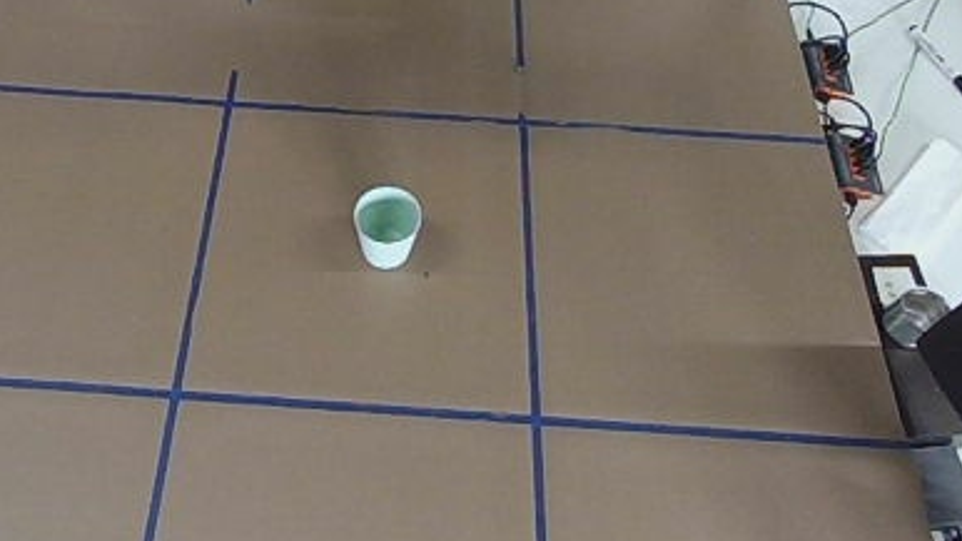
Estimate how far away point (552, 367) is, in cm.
103.9
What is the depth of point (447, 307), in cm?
108.3
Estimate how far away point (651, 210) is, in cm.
115.8
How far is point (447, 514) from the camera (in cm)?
95.1
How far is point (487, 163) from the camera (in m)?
1.20
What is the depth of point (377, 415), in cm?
100.6
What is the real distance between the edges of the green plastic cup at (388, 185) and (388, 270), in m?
0.10
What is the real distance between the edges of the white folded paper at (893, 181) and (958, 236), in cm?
10.8
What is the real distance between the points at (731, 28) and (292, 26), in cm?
63.6
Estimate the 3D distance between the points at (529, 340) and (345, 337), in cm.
21.2
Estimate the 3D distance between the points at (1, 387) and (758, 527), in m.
0.82
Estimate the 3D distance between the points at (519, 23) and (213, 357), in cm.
64.8
